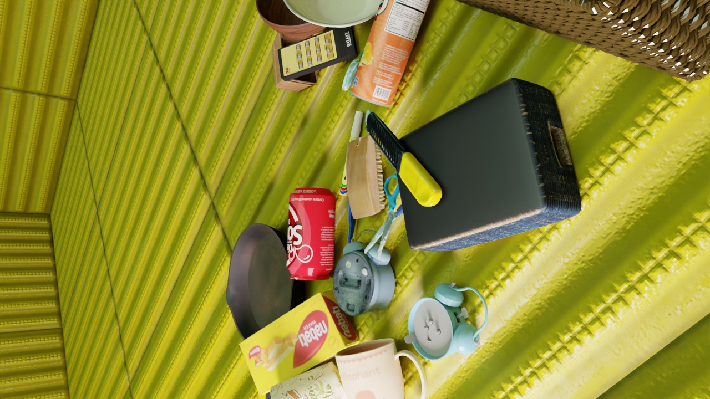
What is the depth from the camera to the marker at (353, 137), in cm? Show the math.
Edges: (359, 111), (341, 196)
Actual size parallel to the image plane ≈ 13.5 cm
Apparent size = √((359 − 341)² + (196 − 111)²) = 87 px
Focal length ≈ 510 px
Distance = focal length × actual size ÷ apparent size = 510 × 13.5 ÷ 87 = 79.1 cm
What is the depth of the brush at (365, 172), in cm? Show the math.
Edges: (361, 136), (368, 216)
Actual size parallel to the image plane ≈ 11.7 cm
Apparent size = √((368 − 361)² + (216 − 136)²) = 80 px
Distance = focal length × actual size ÷ apparent size = 510 × 11.7 ÷ 80 = 74.6 cm
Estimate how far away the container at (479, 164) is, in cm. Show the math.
Edges: (399, 188), (567, 142)
Actual size parallel to the image plane ≈ 19.5 cm
Apparent size = √((567 − 399)² + (188 − 142)²) = 174 px
Distance = focal length × actual size ÷ apparent size = 510 × 19.5 ÷ 174 = 57.2 cm
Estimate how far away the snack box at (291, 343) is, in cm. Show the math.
Edges: (251, 376), (347, 315)
Actual size parallel to the image plane ≈ 18.0 cm
Apparent size = √((347 − 251)² + (376 − 315)²) = 114 px
Distance = focal length × actual size ÷ apparent size = 510 × 18.0 ÷ 114 = 80.5 cm
